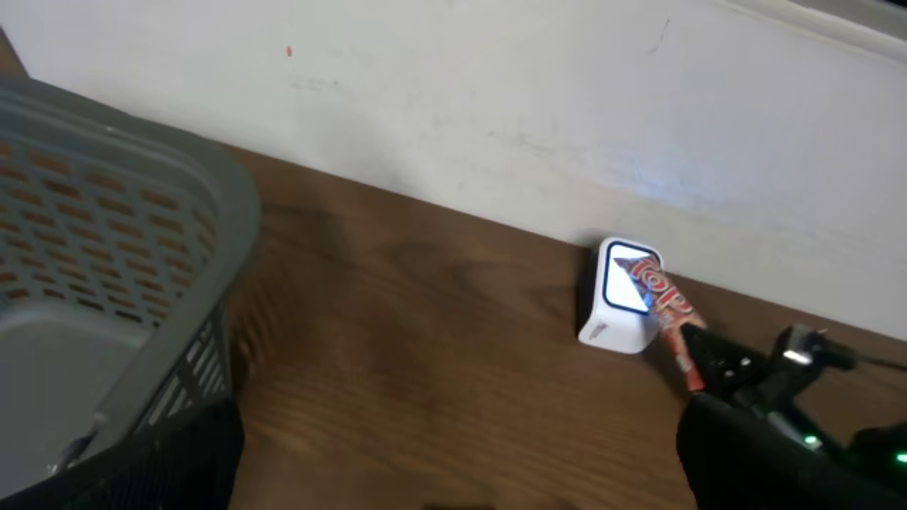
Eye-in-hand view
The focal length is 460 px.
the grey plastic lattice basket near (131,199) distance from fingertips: 30 cm
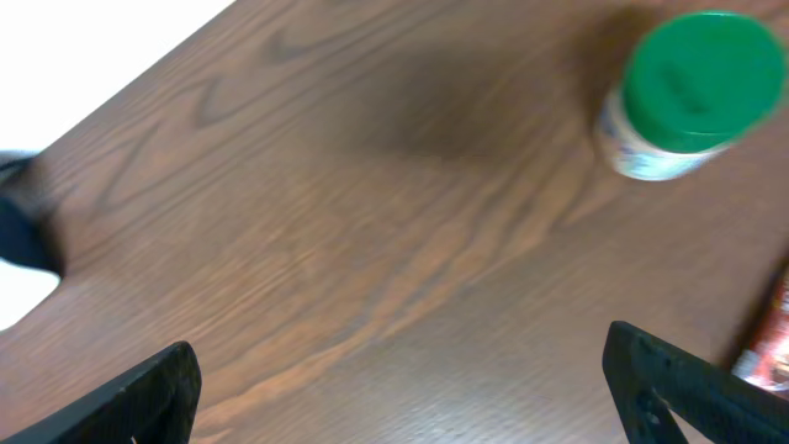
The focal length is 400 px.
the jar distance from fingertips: 21 cm
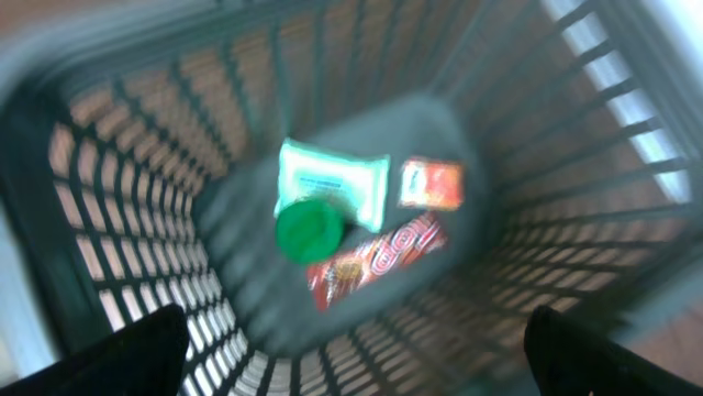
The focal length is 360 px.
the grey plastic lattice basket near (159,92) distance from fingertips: 23 cm
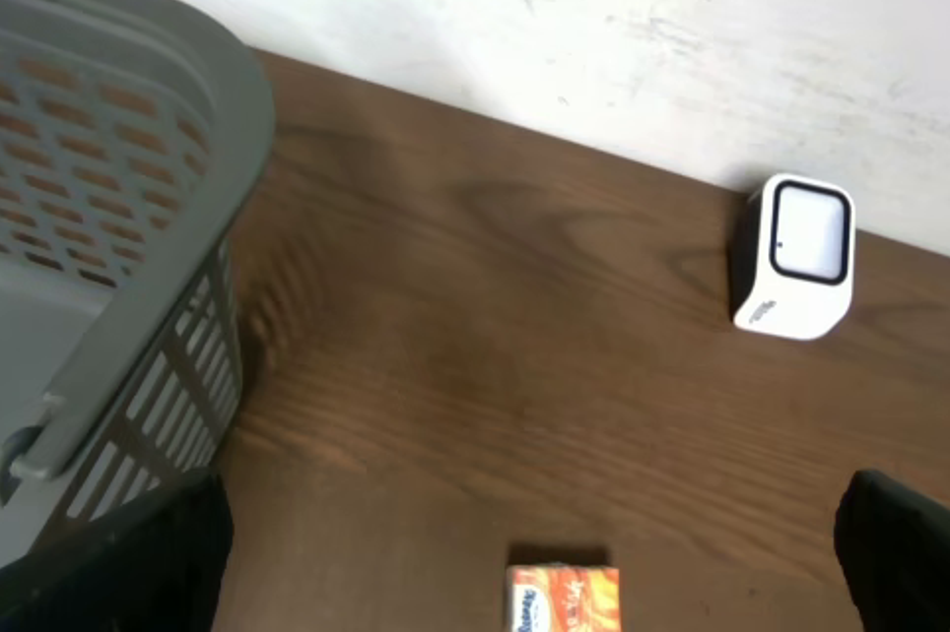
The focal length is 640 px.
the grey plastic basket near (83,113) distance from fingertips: 35 cm
